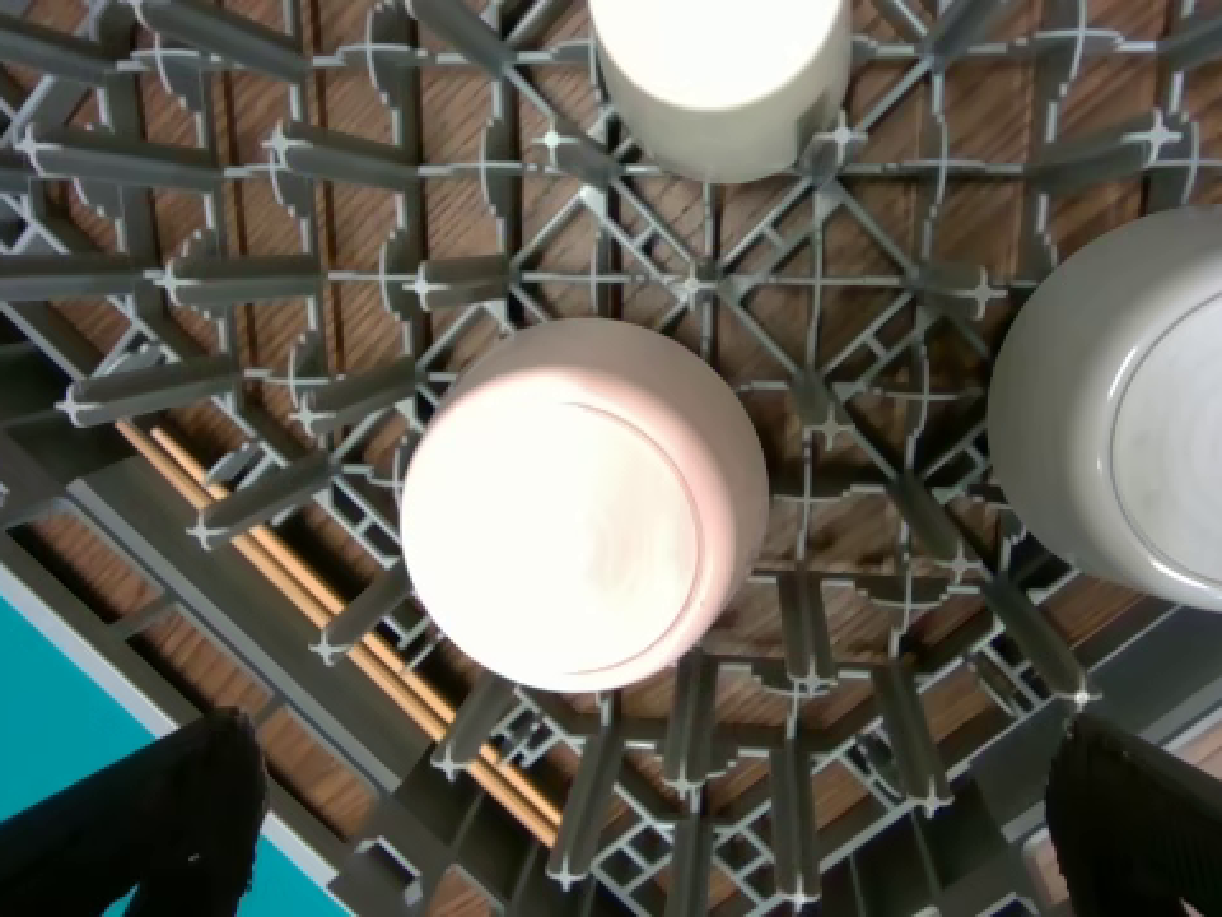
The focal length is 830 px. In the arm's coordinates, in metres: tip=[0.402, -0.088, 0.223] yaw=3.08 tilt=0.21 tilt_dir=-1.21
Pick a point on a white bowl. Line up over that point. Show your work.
White bowl: pixel (584, 510)
Spot straight below the gripper: (697, 467)
Error right in the picture ~ -0.031 m
Error up in the picture ~ -0.013 m
Picture right, in the arm's axes = (cos(yaw), sin(yaw)) = (cos(3.08), sin(3.08)) = (-0.998, 0.062)
Picture up, in the arm's axes = (-sin(yaw), cos(yaw)) = (-0.062, -0.998)
Move = error right * picture right + error up * picture up = -0.031 * (-0.998, 0.062) + (-0.013) * (-0.062, -0.998) = (0.032, 0.011) m
New position = tip + move = (0.402, -0.088) + (0.032, 0.011) = (0.434, -0.077) m
Length of the move = sqrt(0.032**2 + 0.011**2) = 0.034 m
Lined up before the move (within 0.02 m)? 0.034 >= 0.02, so no
